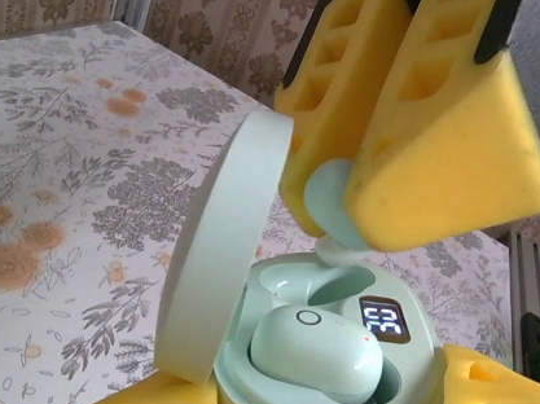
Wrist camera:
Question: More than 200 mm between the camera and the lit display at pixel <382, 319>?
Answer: No

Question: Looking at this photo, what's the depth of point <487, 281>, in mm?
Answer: 626 mm

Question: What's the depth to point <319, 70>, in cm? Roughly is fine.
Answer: 12 cm

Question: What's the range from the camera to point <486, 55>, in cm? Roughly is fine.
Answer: 8 cm

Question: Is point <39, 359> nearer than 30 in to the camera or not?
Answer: Yes

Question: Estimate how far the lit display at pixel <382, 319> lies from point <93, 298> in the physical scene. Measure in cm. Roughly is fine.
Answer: 35 cm

